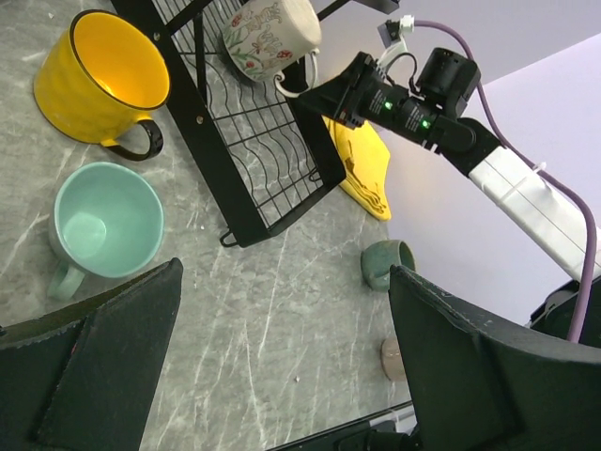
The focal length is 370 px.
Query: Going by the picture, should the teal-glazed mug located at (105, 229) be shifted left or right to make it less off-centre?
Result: right
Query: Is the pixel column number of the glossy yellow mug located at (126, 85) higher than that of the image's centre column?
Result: no
